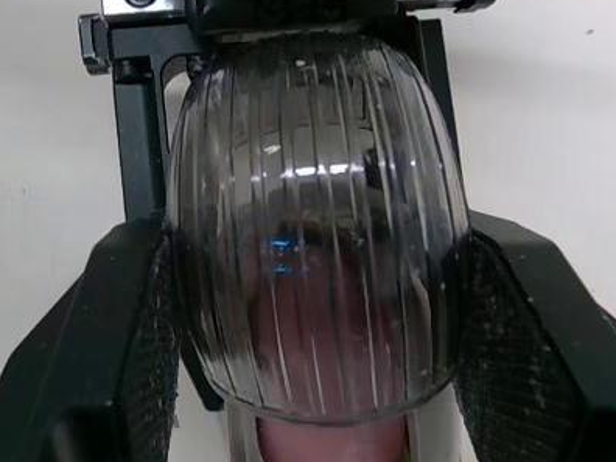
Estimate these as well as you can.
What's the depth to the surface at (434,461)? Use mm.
98 mm
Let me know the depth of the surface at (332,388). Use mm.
85 mm
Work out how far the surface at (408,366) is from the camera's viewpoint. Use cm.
8.6 cm
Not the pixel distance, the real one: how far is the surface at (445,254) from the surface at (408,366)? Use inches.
0.6 in
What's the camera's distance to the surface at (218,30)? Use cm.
9.9 cm
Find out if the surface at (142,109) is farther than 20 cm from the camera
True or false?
false
